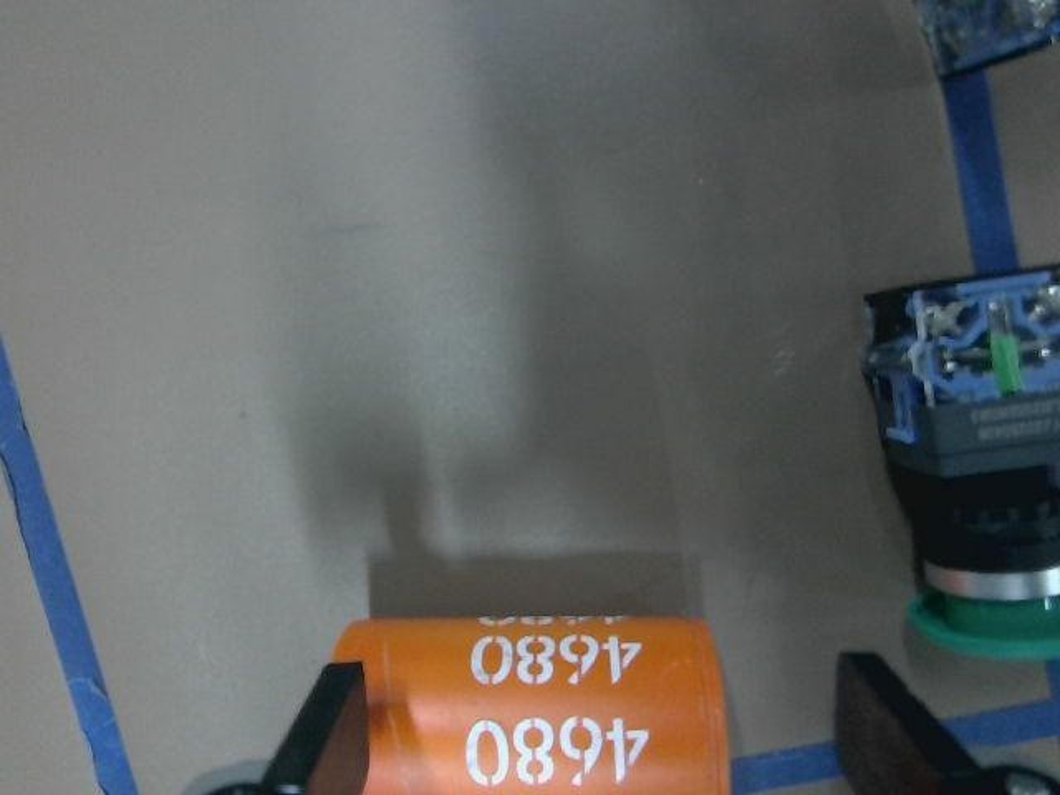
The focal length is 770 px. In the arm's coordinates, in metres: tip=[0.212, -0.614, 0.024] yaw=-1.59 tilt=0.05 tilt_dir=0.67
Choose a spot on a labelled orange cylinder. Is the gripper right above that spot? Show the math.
Labelled orange cylinder: pixel (532, 706)
Going straight down, the gripper lands at: (594, 675)
Error right in the image ≈ -0.012 m
Error up in the image ≈ -0.002 m
Image right, in the arm's axes = (cos(yaw), sin(yaw)) = (cos(-1.59), sin(-1.59)) = (-0.019, -1.000)
Image up, in the arm's axes = (-sin(yaw), cos(yaw)) = (1.000, -0.019)
Move = error right * image right + error up * image up = -0.012 * (-0.019, -1.000) + (-0.002) * (1.000, -0.019) = (-0.002, 0.012) m
Target = tip + move = (0.212, -0.614) + (-0.002, 0.012) = (0.210, -0.602) m
Distance to move = sqrt((-0.002)^2 + 0.012^2) = 0.012 m
Lined up (within 0.02 m)? 0.012 < 0.02, so yes
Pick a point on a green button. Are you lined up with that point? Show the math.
Green button: pixel (984, 479)
Going straight down, the gripper lands at: (594, 675)
Error right in the image ≈ 0.080 m
Error up in the image ≈ 0.040 m
Image right, in the arm's axes = (cos(yaw), sin(yaw)) = (cos(-1.59), sin(-1.59)) = (-0.019, -1.000)
Image up, in the arm's axes = (-sin(yaw), cos(yaw)) = (1.000, -0.019)
Move = error right * image right + error up * image up = 0.080 * (-0.019, -1.000) + 0.040 * (1.000, -0.019) = (0.038, -0.081) m
Target = tip + move = (0.212, -0.614) + (0.038, -0.081) = (0.250, -0.695) m
Distance to move = sqrt(0.038^2 + (-0.081)^2) = 0.089 m
Lined up (within 0.02 m)? 0.089 >= 0.02, so no
